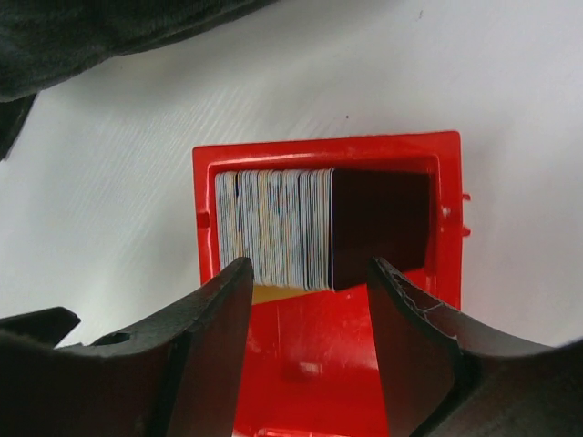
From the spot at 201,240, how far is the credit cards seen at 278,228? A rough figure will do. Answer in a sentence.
A string stretched from the spot at 201,240 to the credit cards seen at 278,228 would measure 4 centimeters.
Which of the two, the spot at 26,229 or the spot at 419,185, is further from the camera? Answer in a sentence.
Between the spot at 26,229 and the spot at 419,185, the more distant from the lens is the spot at 26,229.
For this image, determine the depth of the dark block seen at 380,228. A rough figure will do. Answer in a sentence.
The camera sees the dark block seen at 380,228 at a depth of 17 centimeters.
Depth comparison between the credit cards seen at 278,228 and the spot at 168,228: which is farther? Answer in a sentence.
Of the credit cards seen at 278,228 and the spot at 168,228, the more distant from the viewpoint is the spot at 168,228.
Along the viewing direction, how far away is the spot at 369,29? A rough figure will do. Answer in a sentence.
Along the camera's viewing axis, the spot at 369,29 is 23 centimeters out.
